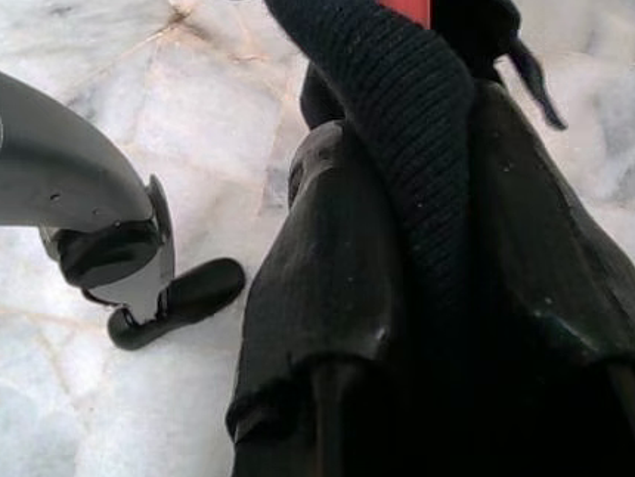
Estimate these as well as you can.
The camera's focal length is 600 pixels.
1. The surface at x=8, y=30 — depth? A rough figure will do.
102 centimetres
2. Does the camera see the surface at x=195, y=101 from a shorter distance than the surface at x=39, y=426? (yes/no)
No
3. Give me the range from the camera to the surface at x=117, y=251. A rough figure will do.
47 centimetres
